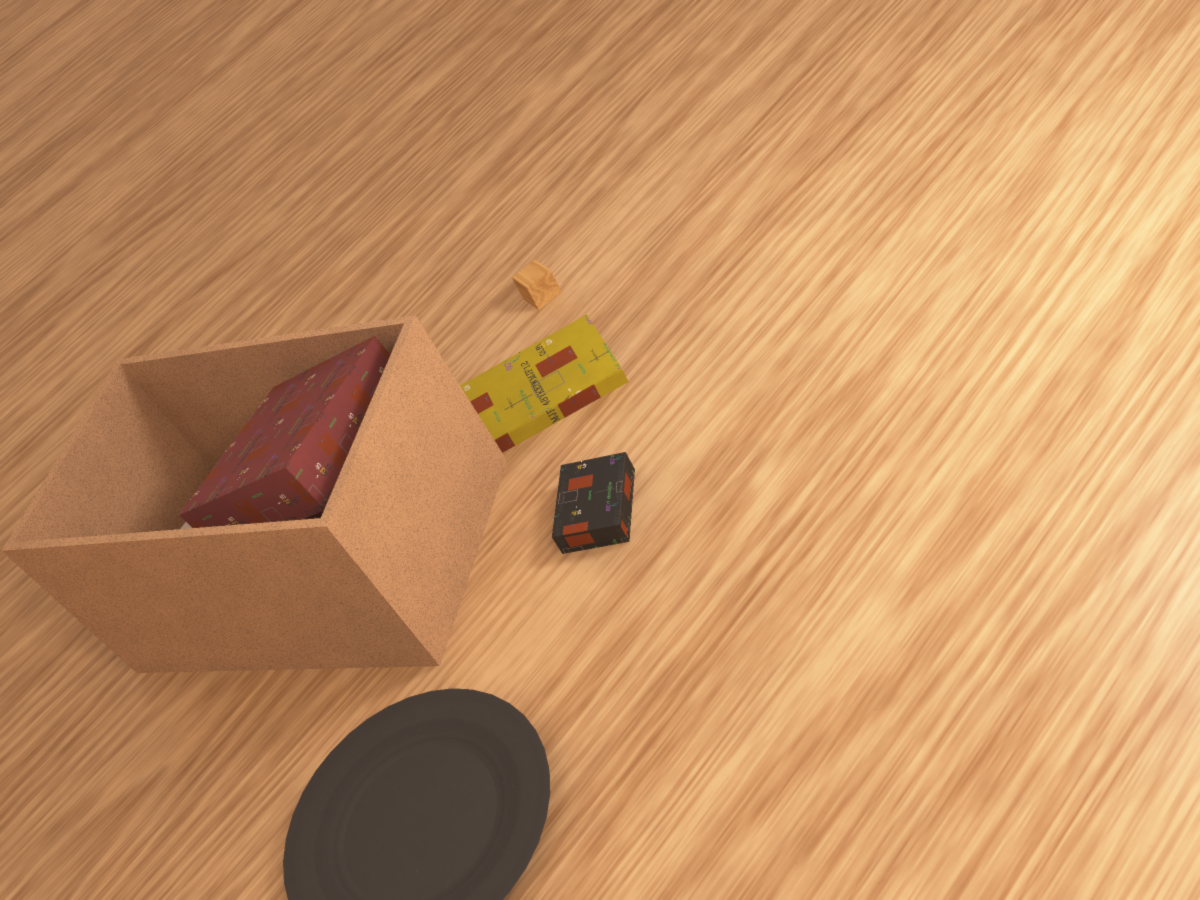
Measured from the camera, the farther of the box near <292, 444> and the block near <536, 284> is the block.
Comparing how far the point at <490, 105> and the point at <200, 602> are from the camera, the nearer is the point at <200, 602>.
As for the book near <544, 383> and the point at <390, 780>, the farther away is the book near <544, 383>.
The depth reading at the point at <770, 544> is 123 centimeters.
